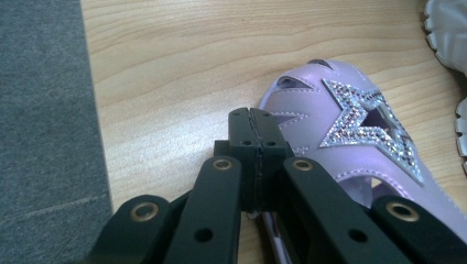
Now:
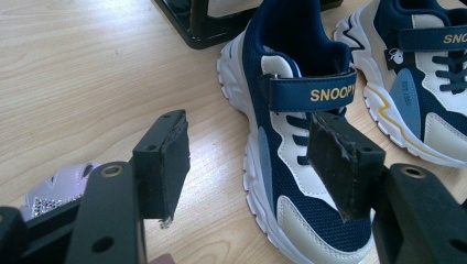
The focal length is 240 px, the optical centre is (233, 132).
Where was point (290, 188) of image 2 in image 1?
out of view
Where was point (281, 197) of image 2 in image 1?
out of view
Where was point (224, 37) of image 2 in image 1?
out of view
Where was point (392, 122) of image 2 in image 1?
out of view
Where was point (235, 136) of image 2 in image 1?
[443, 93]
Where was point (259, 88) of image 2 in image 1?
out of view
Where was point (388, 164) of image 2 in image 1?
out of view
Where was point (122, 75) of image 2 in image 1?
out of view
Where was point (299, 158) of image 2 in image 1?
out of view
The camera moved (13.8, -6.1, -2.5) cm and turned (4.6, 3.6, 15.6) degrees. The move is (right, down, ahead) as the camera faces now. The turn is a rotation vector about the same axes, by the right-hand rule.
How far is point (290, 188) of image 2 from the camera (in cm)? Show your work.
In image 1: out of view, so can't triangulate
Estimated depth ≈ 16.0 cm
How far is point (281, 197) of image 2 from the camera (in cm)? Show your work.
In image 1: out of view, so can't triangulate
Estimated depth ≈ 16.2 cm
